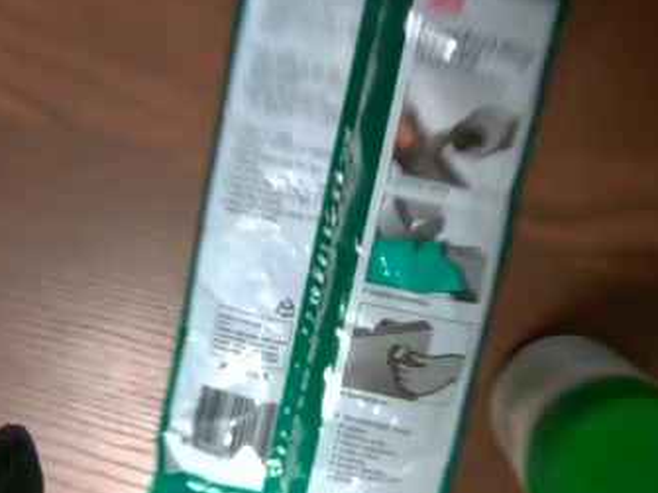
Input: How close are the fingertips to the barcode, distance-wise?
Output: Estimated at 20.3 cm.
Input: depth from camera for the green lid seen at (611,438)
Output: Roughly 21.5 cm from the viewpoint.
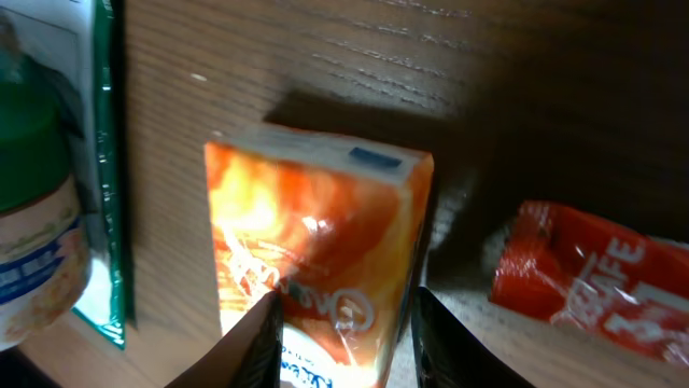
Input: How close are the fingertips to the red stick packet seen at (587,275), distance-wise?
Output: Estimated at 5.9 cm.
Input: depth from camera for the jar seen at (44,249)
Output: Roughly 12.3 cm from the viewpoint.
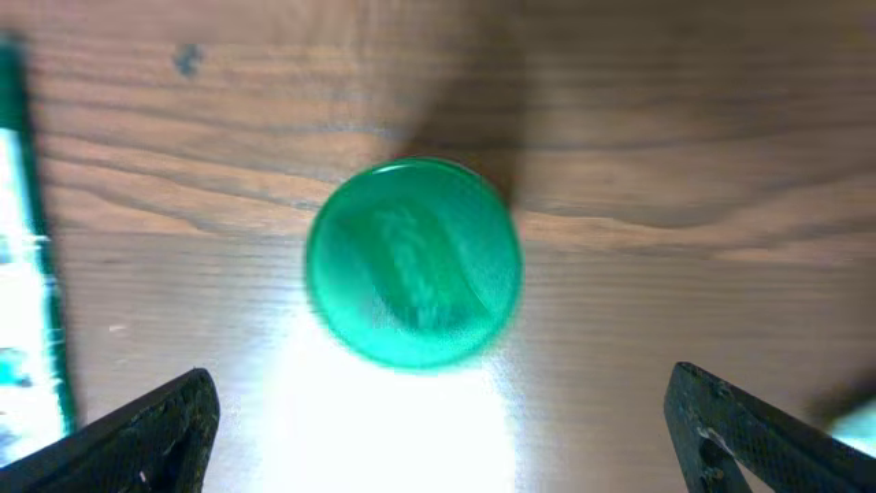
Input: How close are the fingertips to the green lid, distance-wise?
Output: Estimated at 5.0 cm.
